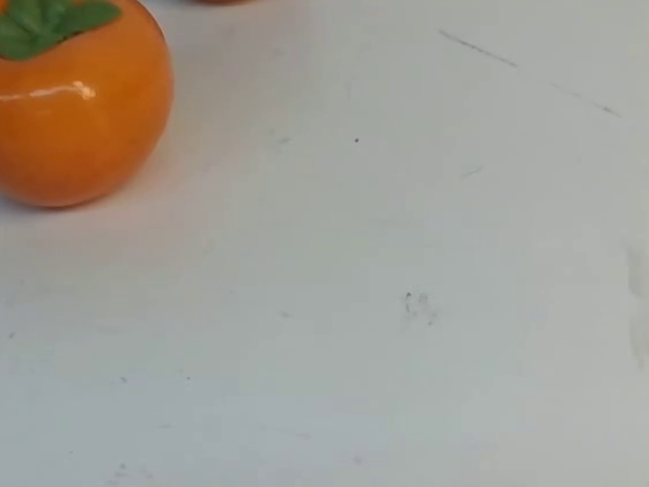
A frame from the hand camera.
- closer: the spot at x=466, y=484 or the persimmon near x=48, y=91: The spot at x=466, y=484
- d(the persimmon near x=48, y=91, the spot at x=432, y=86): 15 cm
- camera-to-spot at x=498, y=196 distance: 36 cm
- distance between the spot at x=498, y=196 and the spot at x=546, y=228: 2 cm
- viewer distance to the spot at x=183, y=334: 32 cm
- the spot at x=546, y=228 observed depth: 35 cm
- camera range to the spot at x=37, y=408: 30 cm
